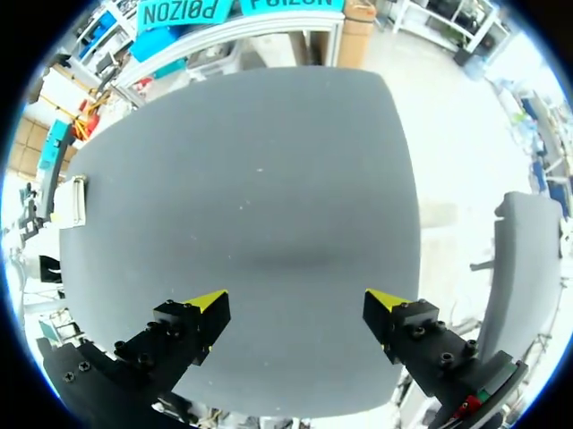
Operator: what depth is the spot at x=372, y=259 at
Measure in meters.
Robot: The camera is 0.241 m from the spot at x=372, y=259.
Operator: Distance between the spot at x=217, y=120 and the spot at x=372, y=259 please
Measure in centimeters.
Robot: Approximately 33.3 cm.
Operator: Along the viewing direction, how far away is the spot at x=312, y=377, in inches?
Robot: 8.8 in from the camera.
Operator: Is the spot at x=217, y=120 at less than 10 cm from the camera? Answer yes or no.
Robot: No.
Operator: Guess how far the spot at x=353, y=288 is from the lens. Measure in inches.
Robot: 9.4 in.
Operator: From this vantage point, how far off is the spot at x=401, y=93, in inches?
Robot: The depth is 38.2 in.
